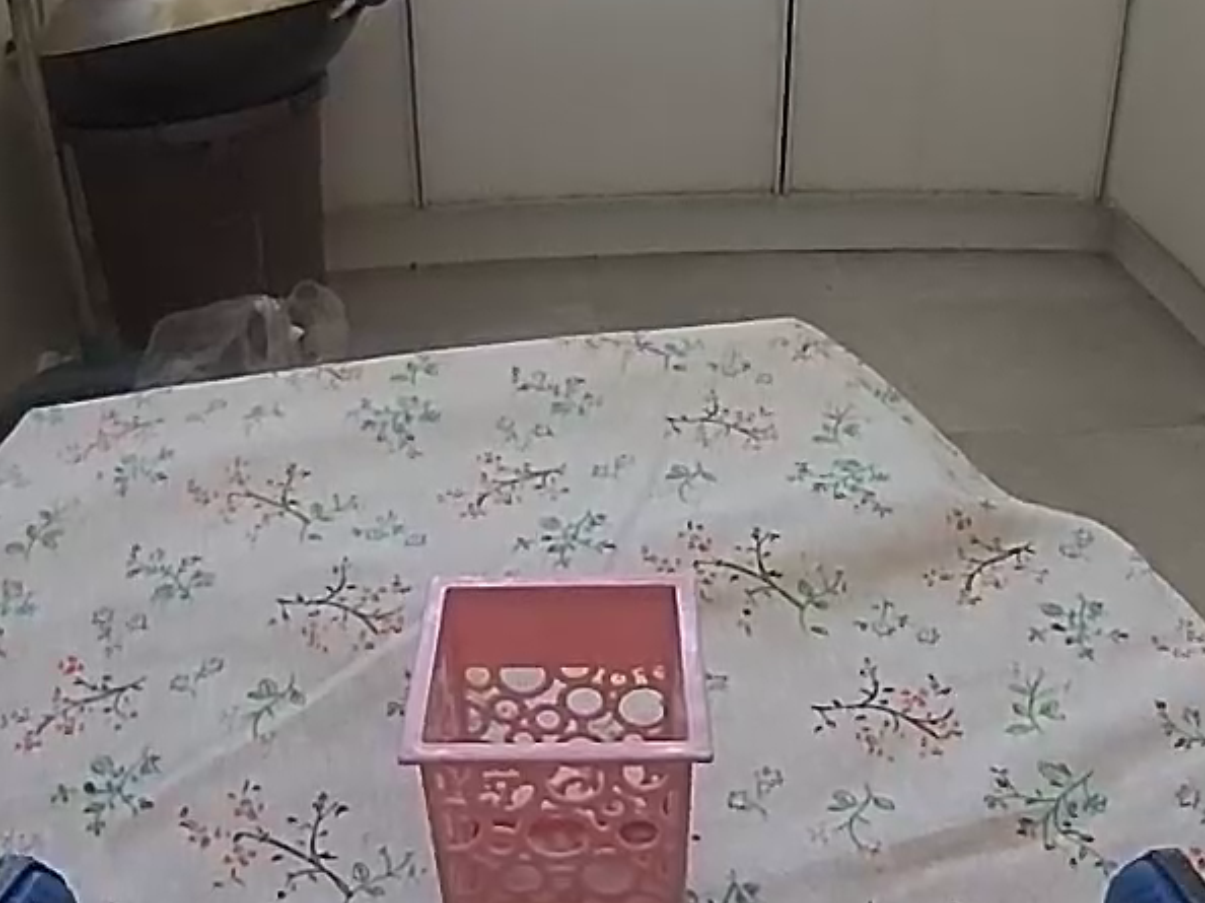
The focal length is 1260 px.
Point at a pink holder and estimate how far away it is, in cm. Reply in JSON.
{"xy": [556, 802], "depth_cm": 31.2}
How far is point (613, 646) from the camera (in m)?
0.37
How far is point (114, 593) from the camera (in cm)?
50.8
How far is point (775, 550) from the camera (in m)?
0.52
